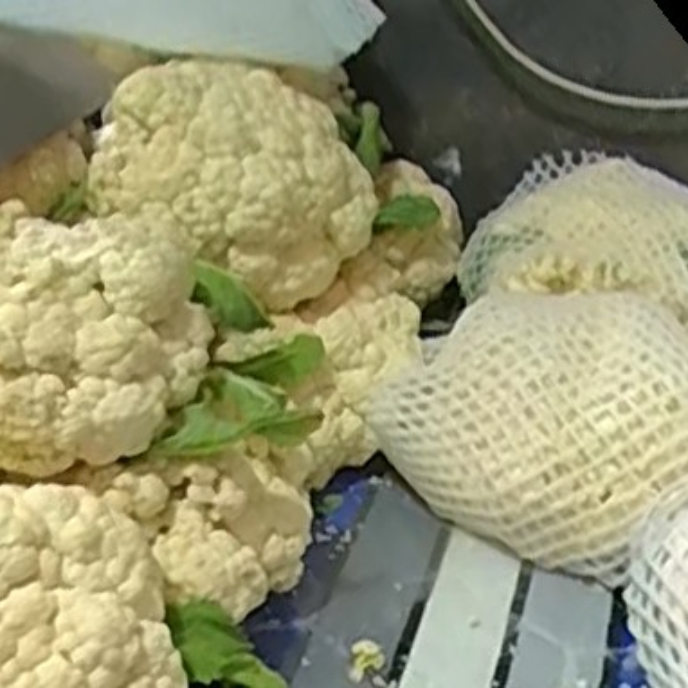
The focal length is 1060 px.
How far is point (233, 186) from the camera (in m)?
0.651
